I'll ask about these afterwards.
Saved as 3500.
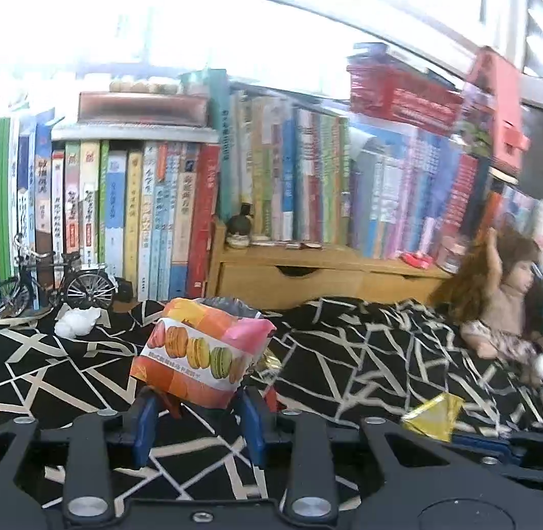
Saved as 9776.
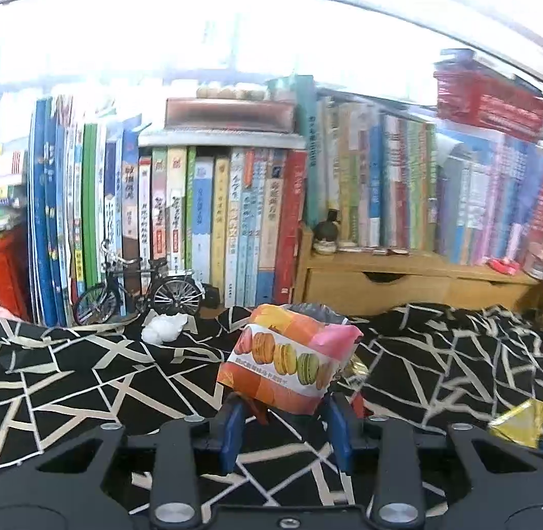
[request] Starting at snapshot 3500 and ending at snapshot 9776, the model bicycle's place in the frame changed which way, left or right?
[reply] Right
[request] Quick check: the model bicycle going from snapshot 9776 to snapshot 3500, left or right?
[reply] Left
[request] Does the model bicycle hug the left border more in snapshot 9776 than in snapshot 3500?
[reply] No
